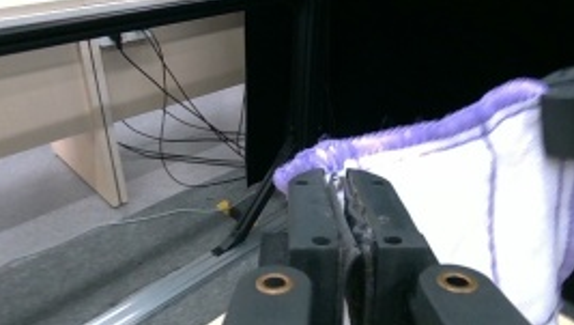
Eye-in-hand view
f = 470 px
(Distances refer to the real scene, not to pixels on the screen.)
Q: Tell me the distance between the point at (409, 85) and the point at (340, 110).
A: 0.26 meters
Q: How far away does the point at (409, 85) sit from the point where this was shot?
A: 1.14 meters
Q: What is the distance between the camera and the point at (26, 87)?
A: 1.35 meters
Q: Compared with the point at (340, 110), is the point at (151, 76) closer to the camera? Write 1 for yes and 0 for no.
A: 0
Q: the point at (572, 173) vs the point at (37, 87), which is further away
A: The point at (37, 87)
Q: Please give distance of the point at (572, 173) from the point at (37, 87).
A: 1.48 meters
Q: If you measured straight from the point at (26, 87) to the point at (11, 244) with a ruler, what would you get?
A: 0.53 meters
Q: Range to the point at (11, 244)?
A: 1.52 meters
